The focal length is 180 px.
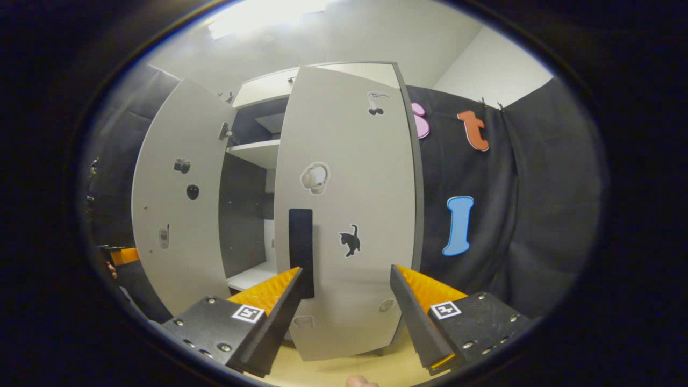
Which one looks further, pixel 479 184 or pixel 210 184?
pixel 479 184

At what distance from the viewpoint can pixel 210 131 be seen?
1.017 feet

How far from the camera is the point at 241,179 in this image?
506 millimetres

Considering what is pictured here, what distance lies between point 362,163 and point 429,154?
21.31 inches

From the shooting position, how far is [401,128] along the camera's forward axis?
1.068ft

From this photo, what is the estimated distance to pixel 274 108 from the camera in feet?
1.449

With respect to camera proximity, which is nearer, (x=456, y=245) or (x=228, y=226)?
(x=228, y=226)

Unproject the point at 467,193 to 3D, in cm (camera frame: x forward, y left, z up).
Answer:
(65.9, -57.0, 1.9)

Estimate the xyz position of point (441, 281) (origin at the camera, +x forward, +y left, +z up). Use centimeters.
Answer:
(66.6, -47.5, -47.6)

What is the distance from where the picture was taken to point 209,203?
34.3 cm

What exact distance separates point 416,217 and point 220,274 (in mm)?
531

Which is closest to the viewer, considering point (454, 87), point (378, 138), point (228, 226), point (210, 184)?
point (378, 138)

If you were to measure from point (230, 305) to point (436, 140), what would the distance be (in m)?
0.860

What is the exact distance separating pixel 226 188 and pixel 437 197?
79.9 centimetres

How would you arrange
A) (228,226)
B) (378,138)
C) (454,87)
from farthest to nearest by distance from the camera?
(454,87) > (228,226) > (378,138)

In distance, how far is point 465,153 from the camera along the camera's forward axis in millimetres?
658

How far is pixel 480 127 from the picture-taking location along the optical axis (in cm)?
64.7

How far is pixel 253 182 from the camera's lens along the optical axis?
58.9 centimetres

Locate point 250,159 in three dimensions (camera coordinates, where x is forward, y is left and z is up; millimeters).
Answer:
(521, 329, 149)

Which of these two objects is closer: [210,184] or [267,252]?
[210,184]

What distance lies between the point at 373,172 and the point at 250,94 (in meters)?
0.481

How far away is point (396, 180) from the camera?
1.018 ft

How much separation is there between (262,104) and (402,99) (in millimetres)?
396
